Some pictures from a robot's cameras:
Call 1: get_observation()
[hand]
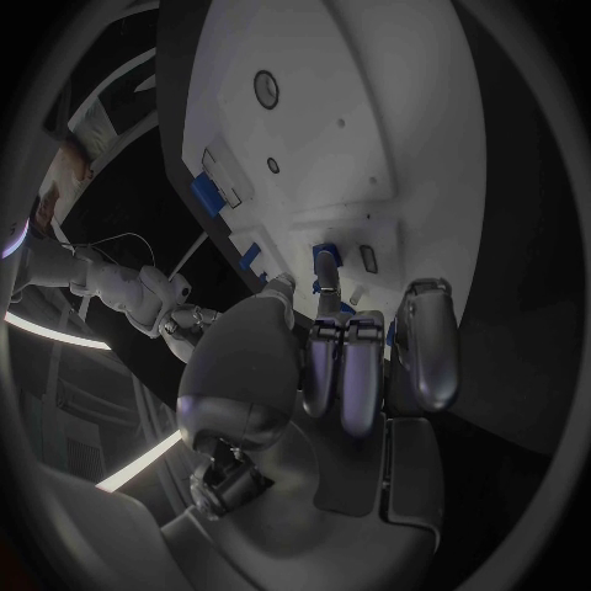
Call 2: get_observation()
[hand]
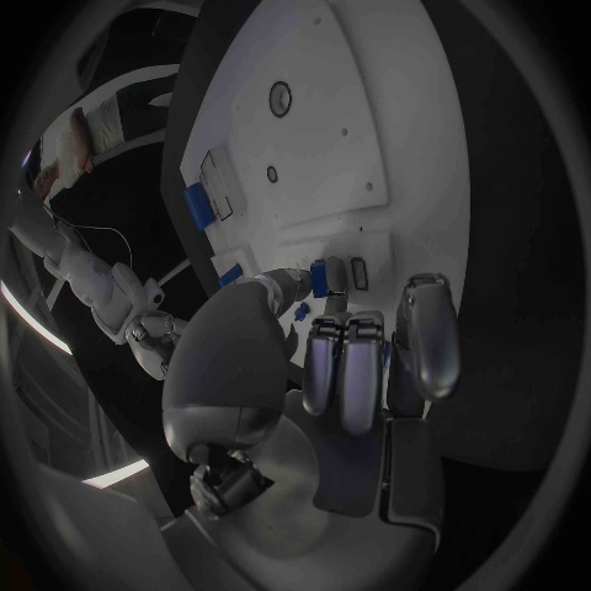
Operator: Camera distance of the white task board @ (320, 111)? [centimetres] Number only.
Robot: 8.0
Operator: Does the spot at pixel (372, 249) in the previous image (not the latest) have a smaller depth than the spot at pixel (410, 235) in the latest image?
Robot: No.
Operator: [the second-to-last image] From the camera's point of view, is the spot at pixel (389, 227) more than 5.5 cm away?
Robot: Yes.
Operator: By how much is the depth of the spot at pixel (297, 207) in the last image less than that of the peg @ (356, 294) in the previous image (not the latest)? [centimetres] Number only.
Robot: 3.9
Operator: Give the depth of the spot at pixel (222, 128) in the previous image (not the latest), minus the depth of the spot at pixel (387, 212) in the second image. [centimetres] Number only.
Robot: 3.4
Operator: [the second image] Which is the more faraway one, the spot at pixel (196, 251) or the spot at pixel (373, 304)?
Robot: spot at pixel (196, 251)
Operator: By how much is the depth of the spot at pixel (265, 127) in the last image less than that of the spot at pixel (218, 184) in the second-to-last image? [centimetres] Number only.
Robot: 8.1
